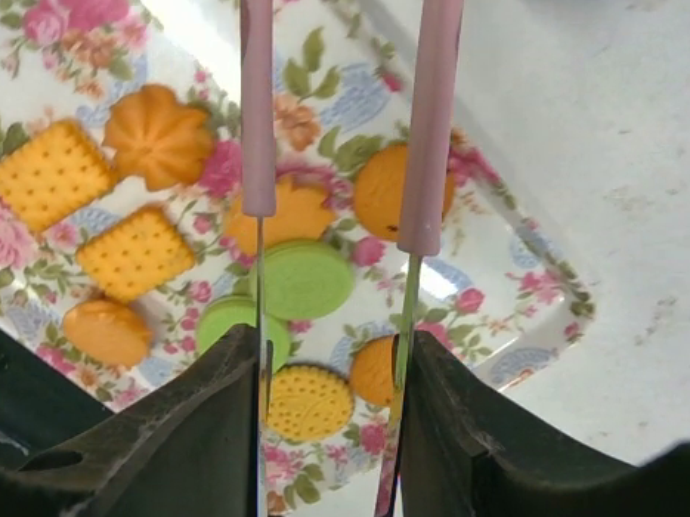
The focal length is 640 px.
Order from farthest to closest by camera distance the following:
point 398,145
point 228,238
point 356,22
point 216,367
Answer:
point 228,238
point 398,145
point 356,22
point 216,367

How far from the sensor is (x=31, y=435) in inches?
13.68

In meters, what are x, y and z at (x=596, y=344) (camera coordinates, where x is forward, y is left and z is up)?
(0.313, -0.122, -0.042)

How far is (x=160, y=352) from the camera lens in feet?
1.03

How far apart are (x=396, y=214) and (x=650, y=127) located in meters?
0.11

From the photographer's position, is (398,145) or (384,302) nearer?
(398,145)

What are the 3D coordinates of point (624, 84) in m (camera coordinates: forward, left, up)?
(0.250, -0.109, 0.068)

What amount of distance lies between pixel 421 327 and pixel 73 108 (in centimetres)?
17.8

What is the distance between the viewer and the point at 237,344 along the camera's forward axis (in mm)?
125

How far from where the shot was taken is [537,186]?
27.2 cm

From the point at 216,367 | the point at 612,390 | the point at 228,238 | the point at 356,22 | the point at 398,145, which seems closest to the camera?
the point at 216,367

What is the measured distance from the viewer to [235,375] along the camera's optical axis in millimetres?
108

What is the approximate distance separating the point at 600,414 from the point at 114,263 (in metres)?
0.25

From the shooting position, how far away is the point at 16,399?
33.6 centimetres

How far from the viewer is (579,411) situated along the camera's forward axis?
33.5 centimetres

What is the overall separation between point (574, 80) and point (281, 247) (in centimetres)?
13.3

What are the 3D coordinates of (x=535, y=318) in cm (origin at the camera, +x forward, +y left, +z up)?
(30.1, -8.9, -2.8)

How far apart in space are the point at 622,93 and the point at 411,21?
0.291 ft

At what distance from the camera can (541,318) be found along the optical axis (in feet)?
0.99

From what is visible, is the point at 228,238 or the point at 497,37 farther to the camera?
the point at 228,238

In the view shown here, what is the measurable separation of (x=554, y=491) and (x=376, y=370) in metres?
0.27

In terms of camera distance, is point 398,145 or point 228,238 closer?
point 398,145

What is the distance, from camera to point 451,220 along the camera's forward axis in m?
0.28
